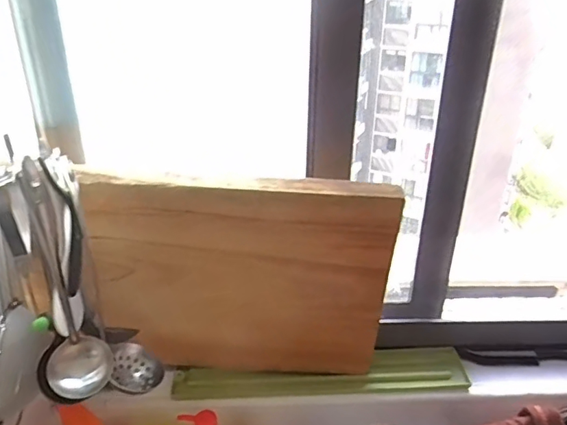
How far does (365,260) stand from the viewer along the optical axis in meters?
0.623

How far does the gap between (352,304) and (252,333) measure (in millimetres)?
156

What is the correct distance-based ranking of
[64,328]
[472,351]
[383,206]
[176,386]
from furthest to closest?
1. [472,351]
2. [176,386]
3. [383,206]
4. [64,328]

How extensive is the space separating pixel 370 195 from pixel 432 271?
28.4cm

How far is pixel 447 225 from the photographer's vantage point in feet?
2.456

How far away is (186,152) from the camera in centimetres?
71.7

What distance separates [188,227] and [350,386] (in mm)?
353

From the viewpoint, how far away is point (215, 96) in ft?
2.251

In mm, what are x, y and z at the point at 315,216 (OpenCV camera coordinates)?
(38, 4, 587)

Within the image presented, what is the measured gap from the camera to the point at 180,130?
0.706 metres

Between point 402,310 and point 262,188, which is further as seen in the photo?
point 402,310

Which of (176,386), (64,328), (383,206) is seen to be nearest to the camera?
(64,328)

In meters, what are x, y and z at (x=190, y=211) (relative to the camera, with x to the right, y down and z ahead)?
(-0.109, -0.001, 0.587)

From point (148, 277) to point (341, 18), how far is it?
40.1 centimetres

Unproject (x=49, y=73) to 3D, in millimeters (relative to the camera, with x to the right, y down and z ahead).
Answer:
(-295, -175, 629)

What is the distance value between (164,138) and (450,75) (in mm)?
395

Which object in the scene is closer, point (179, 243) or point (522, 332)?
point (179, 243)

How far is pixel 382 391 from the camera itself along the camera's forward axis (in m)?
0.756

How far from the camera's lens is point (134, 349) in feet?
1.911

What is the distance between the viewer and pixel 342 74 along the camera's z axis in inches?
23.51

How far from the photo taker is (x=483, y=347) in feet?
2.646

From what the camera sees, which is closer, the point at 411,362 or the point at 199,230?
the point at 199,230

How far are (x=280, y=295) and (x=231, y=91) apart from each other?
0.943ft
